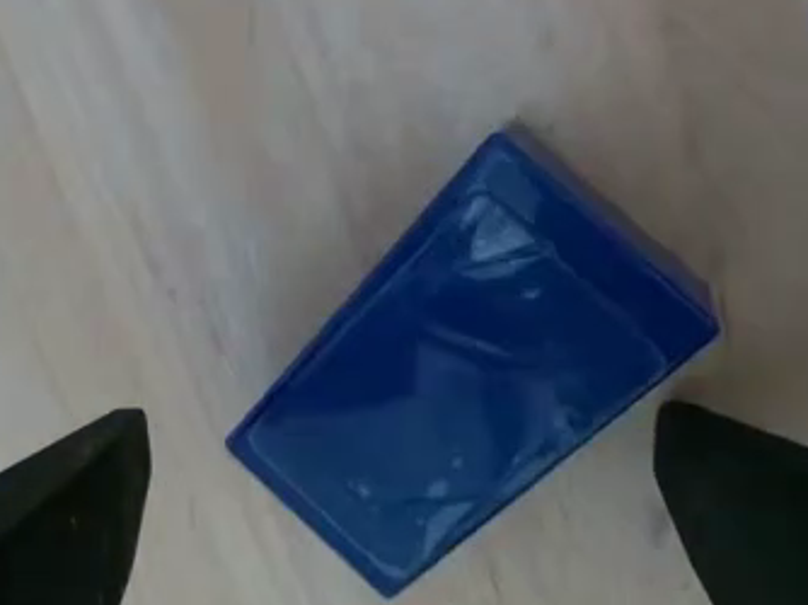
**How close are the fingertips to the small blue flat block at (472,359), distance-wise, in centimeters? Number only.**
2.5

